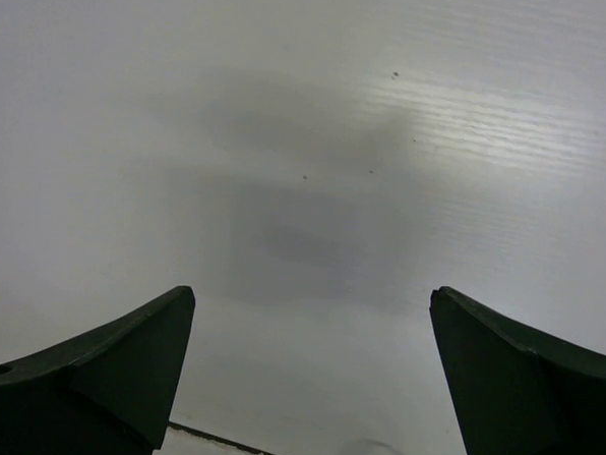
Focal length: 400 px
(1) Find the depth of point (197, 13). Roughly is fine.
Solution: Depth: 25 cm.
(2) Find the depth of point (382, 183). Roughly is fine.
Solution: Depth: 25 cm.
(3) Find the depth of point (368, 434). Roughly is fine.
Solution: Depth: 30 cm.
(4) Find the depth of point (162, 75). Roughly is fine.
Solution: Depth: 26 cm.
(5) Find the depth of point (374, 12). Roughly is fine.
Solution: Depth: 23 cm.
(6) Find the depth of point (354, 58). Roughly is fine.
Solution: Depth: 24 cm.
